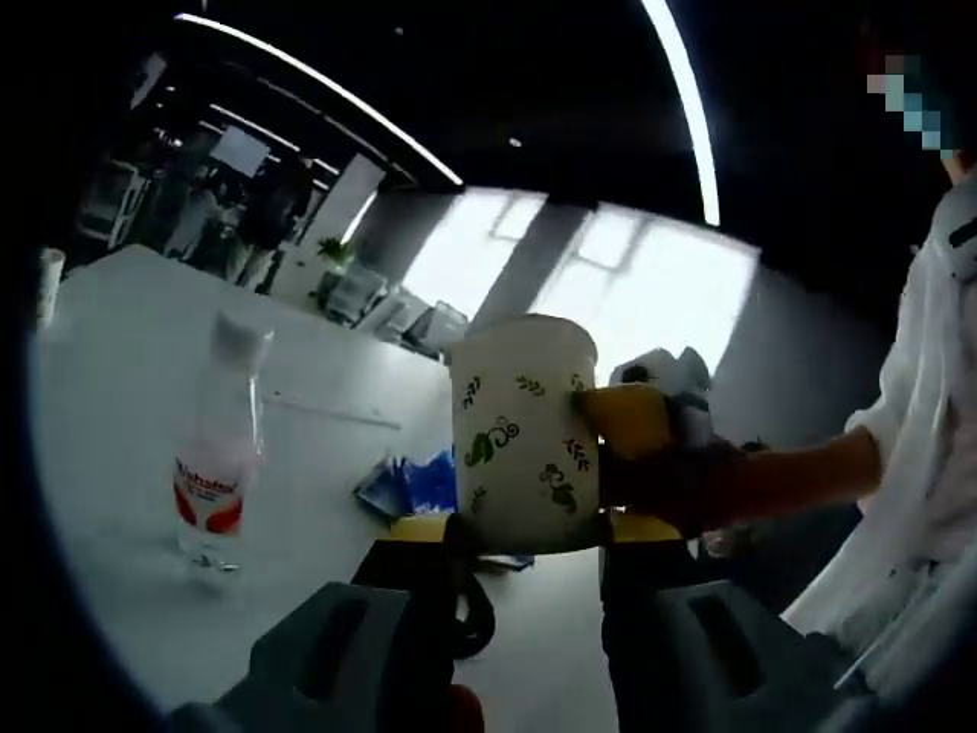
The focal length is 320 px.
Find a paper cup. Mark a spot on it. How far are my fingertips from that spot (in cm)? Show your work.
Where the fingertips would meet: pixel (513, 500), depth: about 12.4 cm
Paper cup: pixel (527, 451), depth: about 10.4 cm
Ahead = object depth - fingertip depth = 10.4 - 12.4 = -2.0 cm
Right of the fingertips: about 0.5 cm
Down from the fingertips: about -2.6 cm
Total distance = sqrt(ahead^2 + right^2 + down^2) = sqrt((-2.0)^2 + 0.5^2 + (-2.6)^2) = 3.3 cm
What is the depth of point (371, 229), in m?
5.038
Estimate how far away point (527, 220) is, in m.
3.324
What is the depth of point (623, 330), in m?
2.510
